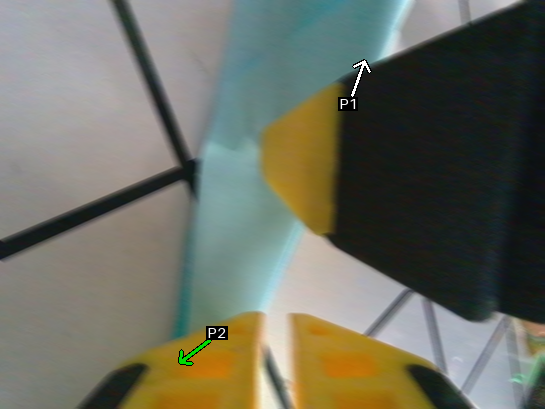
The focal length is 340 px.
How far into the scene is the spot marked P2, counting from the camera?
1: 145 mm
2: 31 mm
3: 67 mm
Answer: 3
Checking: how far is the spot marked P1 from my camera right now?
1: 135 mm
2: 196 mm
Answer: 1
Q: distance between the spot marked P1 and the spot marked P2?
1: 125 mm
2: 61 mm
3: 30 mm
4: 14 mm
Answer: 1
